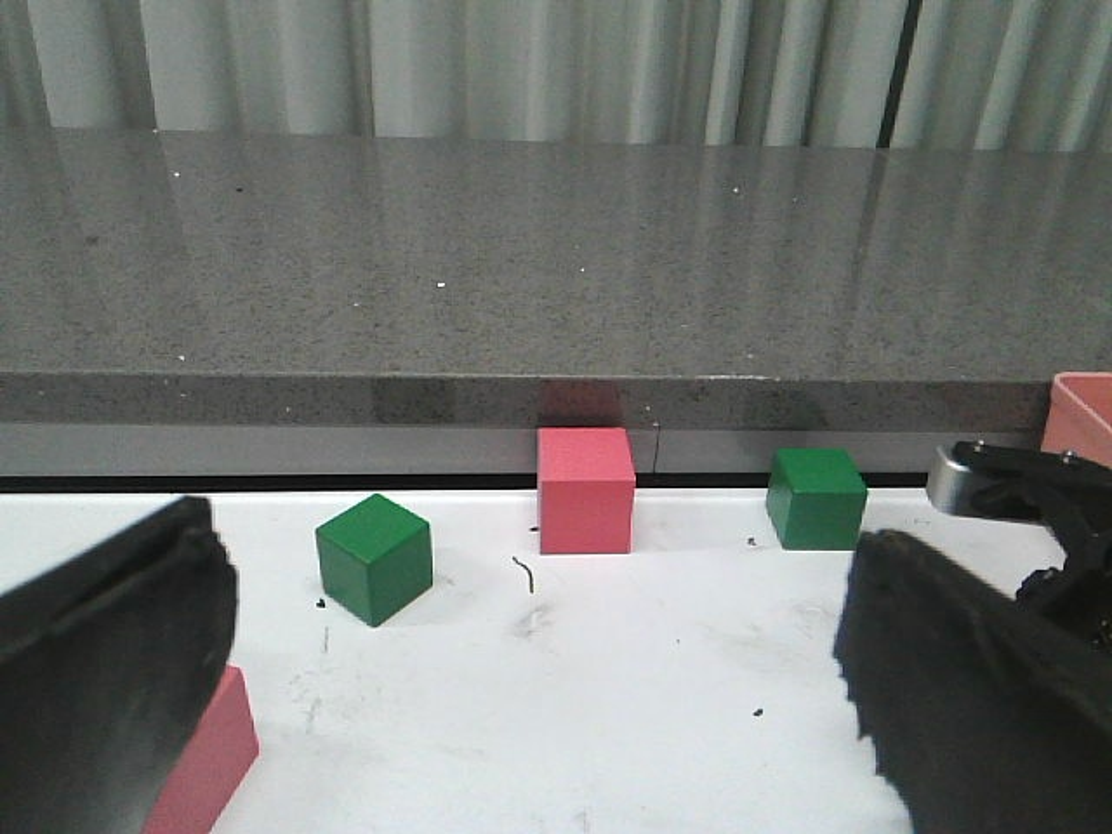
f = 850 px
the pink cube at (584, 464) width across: 2.3 in
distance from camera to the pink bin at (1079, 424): 21.4 in
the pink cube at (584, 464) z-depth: 21.3 in
